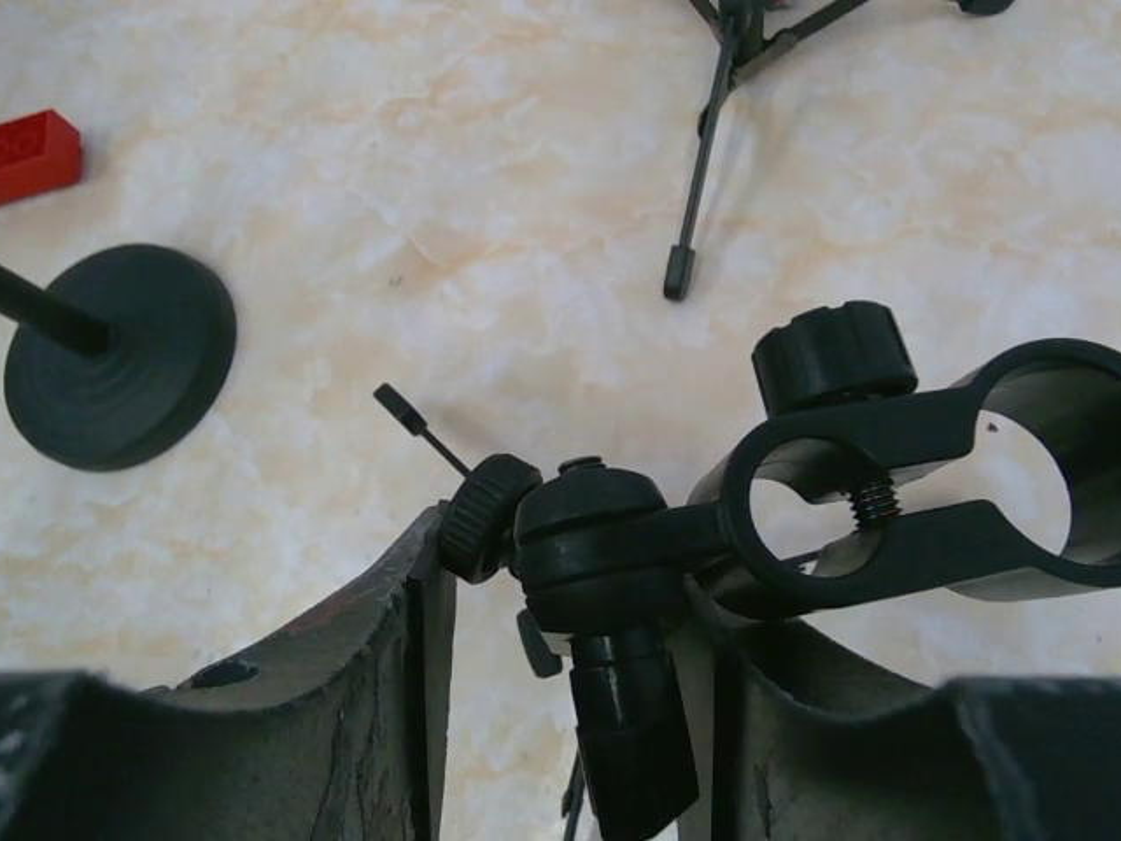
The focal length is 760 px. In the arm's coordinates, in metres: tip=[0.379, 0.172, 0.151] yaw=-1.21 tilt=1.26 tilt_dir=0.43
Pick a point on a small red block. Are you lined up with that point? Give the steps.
Small red block: at (7, 162)
Spot straight below the gripper: (563, 530)
Error right in the image ≈ -0.313 m
Error up in the image ≈ 0.230 m
Image right, in the arm's axes = (cos(yaw), sin(yaw)) = (cos(-1.21), sin(-1.21)) = (0.353, -0.936)
Image up, in the arm's axes = (-sin(yaw), cos(yaw)) = (0.936, 0.353)
Move = error right × image right + error up × image up = -0.313 × (0.353, -0.936) + 0.230 × (0.936, 0.353) = (0.105, 0.374) m
Target = tip + move = (0.379, 0.172) + (0.105, 0.374) = (0.484, 0.546) m
Length of the move = √(0.105² + 0.374²) = 0.388 m
Lined up (within 0.02 m)? 0.388 ≥ 0.02, so no
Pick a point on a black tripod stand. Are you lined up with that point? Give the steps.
Black tripod stand: at (750, 51)
Spot straight below the gripper: (563, 530)
Error right in the image ≈ 0.056 m
Error up in the image ≈ 0.225 m
Image right, in the arm's axes = (cos(yaw), sin(yaw)) = (cos(-1.21), sin(-1.21)) = (0.353, -0.936)
Image up, in the arm's axes = (-sin(yaw), cos(yaw)) = (0.936, 0.353)
Move = error right × image right + error up × image up = 0.056 × (0.353, -0.936) + 0.225 × (0.936, 0.353) = (0.230, 0.027) m
Target = tip + move = (0.379, 0.172) + (0.230, 0.027) = (0.609, 0.199) m
Length of the move = √(0.230² + 0.027²) = 0.232 m
Lined up (within 0.02 m)? 0.232 ≥ 0.02, so no
